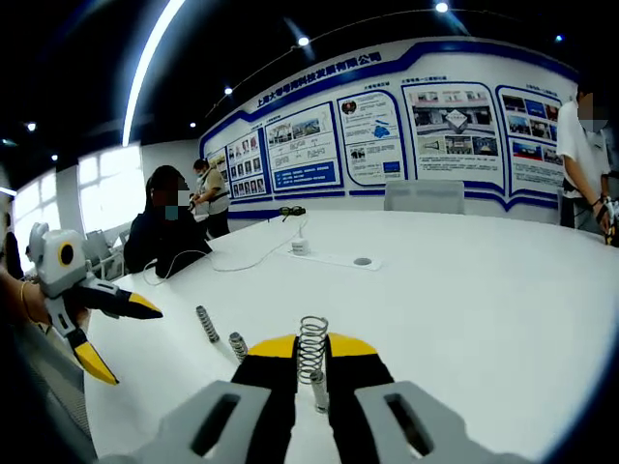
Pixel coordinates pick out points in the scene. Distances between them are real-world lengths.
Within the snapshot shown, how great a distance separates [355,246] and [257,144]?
2978mm

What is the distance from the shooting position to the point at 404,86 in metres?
1.464

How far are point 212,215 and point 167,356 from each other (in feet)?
7.710

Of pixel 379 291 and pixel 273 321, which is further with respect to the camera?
pixel 379 291

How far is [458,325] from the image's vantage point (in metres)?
0.201

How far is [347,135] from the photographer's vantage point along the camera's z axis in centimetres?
205.3

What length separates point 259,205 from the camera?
3.321 metres

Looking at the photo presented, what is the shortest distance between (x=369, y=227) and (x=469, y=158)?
1.605 meters

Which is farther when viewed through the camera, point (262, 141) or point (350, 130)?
point (262, 141)

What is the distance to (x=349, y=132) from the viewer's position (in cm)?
202.5

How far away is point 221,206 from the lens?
2292 millimetres

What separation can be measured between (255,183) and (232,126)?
1267mm

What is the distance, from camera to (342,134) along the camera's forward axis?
2.078m

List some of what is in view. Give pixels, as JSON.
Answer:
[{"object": "strip light", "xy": [146, 60]}]

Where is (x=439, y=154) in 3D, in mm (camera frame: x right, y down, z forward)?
(1211, -816, 1553)

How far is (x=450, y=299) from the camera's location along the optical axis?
257mm

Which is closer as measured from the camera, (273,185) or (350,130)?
(350,130)

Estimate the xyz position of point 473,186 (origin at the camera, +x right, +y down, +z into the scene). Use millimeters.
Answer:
(1530, -508, 1449)
